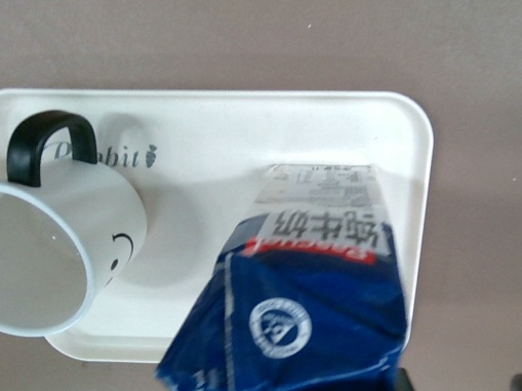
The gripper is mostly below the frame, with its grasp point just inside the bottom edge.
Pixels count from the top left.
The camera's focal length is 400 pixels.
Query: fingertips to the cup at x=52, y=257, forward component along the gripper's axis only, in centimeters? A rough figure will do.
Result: 13 cm
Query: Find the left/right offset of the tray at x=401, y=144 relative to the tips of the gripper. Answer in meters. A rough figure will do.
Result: right: 0.07 m
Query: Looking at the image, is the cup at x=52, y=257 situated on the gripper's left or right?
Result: left
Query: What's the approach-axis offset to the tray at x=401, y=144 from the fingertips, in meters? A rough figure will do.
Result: 0.12 m
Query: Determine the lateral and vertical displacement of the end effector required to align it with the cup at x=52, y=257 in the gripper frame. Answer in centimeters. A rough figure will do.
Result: left: 18 cm, up: 3 cm
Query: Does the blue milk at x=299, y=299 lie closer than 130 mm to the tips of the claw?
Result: yes
